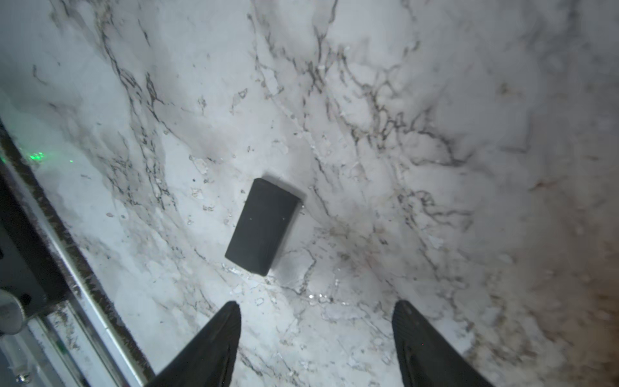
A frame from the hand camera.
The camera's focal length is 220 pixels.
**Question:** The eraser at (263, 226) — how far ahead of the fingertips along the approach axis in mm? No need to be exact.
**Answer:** 30 mm.

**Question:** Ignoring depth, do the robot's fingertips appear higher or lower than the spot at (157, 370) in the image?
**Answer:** Higher.

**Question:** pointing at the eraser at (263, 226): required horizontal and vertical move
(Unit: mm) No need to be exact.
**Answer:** Left 26 mm, up 23 mm.

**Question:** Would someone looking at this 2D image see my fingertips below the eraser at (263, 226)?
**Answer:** Yes.

